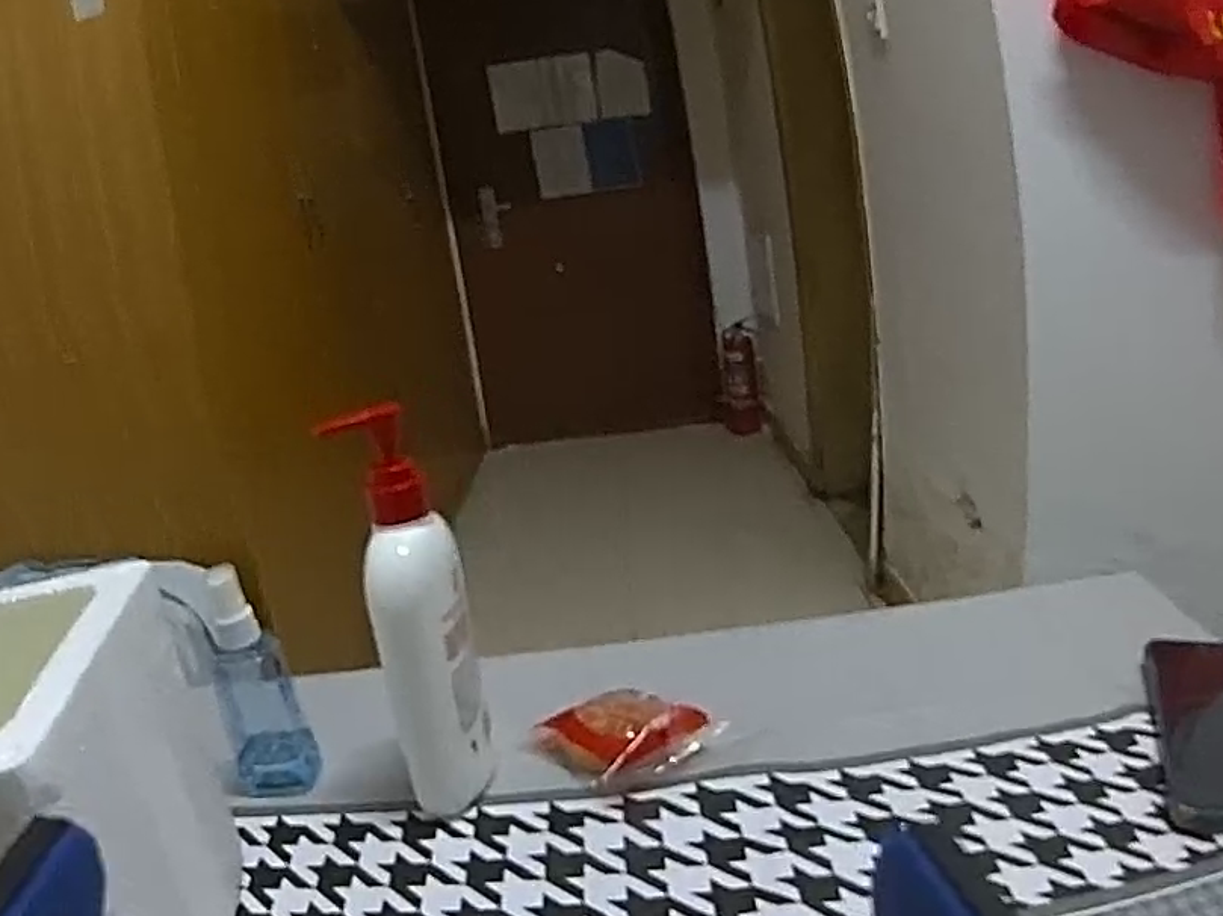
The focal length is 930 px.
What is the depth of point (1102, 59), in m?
0.972
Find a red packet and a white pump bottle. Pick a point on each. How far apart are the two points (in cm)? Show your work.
Red packet: pixel (622, 738), depth ≈ 44.8 cm
White pump bottle: pixel (425, 659), depth ≈ 41.9 cm
Offset in the image plane ≈ 10.4 cm
Depth offset = 44.8 − 41.9 = 2.9 cm
Straight-line distance = √(offset in the image plane² + depth offset²) = √(10.4² + 2.9²) = 10.8 cm
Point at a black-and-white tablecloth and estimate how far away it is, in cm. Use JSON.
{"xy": [637, 894], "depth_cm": 37.4}
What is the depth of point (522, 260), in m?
3.749
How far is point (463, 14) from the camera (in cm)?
337.8
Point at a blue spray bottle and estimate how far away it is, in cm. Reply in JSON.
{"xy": [259, 697], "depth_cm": 47.6}
